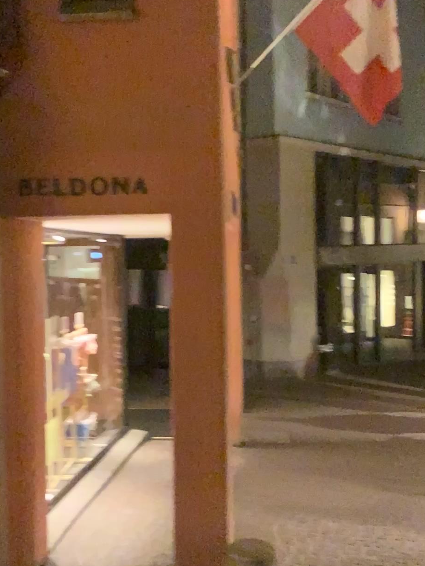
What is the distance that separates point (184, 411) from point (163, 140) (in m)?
1.50

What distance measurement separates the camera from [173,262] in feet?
13.4

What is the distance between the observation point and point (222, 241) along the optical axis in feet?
12.8

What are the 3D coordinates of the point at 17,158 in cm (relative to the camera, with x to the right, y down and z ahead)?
(-105, -68, 398)

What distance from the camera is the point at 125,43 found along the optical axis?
3923 mm

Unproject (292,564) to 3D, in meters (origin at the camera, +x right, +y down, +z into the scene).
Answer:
(0.50, 1.77, 4.70)

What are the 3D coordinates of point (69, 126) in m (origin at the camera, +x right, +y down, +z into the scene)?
(-0.77, -0.84, 3.95)

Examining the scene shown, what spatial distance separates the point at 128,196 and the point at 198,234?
426mm

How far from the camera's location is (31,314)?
4164 millimetres

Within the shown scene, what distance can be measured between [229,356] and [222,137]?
3.82 ft

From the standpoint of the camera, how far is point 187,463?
4.12 metres

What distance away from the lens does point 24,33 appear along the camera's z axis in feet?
12.9

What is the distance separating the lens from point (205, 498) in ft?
13.2

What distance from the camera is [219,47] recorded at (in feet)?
12.7

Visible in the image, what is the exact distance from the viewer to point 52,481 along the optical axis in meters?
4.95
